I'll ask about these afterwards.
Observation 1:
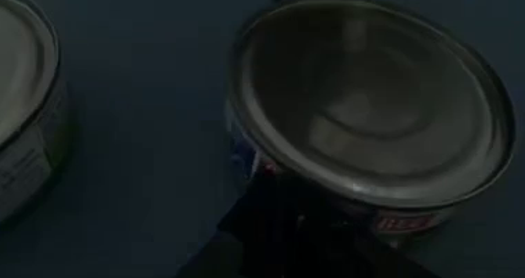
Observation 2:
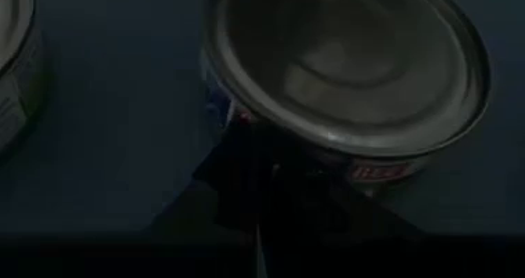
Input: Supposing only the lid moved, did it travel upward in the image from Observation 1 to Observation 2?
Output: yes
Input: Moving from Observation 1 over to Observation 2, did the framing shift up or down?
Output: down
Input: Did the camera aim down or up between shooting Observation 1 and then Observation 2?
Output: down
